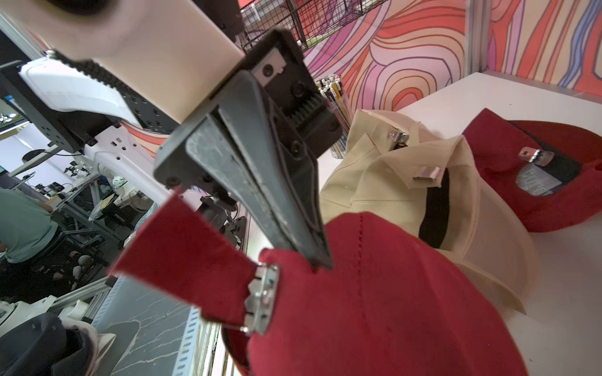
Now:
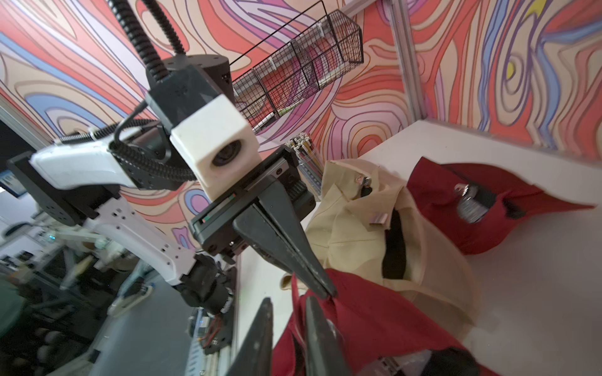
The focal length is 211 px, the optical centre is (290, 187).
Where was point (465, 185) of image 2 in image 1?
[534, 150]
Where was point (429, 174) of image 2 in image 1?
[491, 130]
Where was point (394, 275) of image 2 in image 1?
[429, 244]
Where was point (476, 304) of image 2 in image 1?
[530, 289]
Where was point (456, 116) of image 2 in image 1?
[528, 68]
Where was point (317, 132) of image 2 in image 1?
[348, 77]
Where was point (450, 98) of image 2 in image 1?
[527, 43]
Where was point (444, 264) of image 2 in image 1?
[498, 238]
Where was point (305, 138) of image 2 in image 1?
[335, 79]
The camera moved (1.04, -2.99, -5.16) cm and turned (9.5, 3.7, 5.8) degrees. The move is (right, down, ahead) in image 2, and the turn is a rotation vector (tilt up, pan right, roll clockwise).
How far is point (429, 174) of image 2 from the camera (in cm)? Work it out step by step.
Match in image 1: (491, 130)
Lens distortion: small
Without the rotation = (491, 130) rotated by (-9.5, -3.7, -5.8) degrees = (456, 151)
Disparity in x = 456 − 429 = 27 px
Pixels from centre = 456 − 290 = 166 px
Depth = (focal length × move right − pixels from centre × move ahead) / disparity = (211 × 1.04 − 166 × (-5.16)) / 27 = (219.44 − (-856.56)) / 27 = 1076 / 27 = 39.9 cm
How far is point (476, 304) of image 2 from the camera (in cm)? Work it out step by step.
Match in image 1: (530, 289)
Lens distortion: small, but non-square pixels can throw off triangulation
Depth by eye ≈ 28.2 cm
